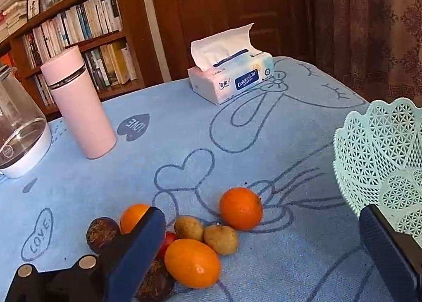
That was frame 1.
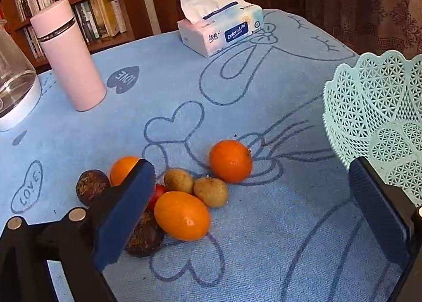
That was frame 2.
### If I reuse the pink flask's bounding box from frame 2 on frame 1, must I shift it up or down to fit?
Down.

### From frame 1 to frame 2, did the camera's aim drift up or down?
Down.

